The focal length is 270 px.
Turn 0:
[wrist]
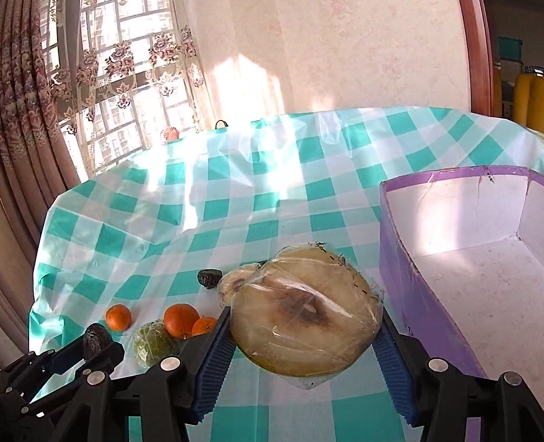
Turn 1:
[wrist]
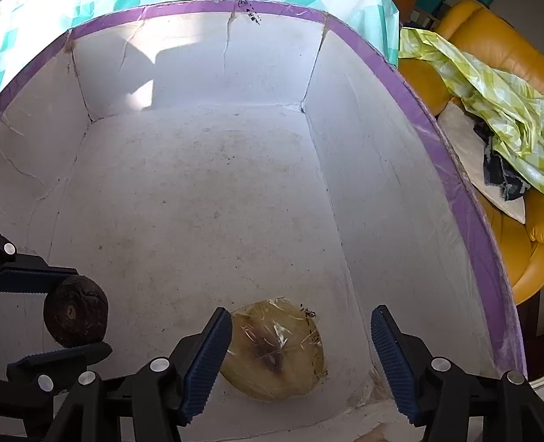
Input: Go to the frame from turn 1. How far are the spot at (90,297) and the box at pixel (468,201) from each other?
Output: 7.0 in
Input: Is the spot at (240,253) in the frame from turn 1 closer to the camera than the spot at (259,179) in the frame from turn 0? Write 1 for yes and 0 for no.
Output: 1
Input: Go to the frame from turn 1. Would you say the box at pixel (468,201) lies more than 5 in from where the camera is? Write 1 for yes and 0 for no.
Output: 0
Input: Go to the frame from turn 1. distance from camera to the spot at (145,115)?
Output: 9.6 in
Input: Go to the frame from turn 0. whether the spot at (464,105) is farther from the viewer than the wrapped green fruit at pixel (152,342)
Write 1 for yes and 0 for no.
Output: 1
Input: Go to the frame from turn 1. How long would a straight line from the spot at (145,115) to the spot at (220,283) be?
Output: 7.7 in
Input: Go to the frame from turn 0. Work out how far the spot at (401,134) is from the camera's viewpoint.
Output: 20.9 in
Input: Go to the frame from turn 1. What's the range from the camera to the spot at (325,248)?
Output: 7.8 in
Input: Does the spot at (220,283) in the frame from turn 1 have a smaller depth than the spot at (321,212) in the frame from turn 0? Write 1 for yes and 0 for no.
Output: 1
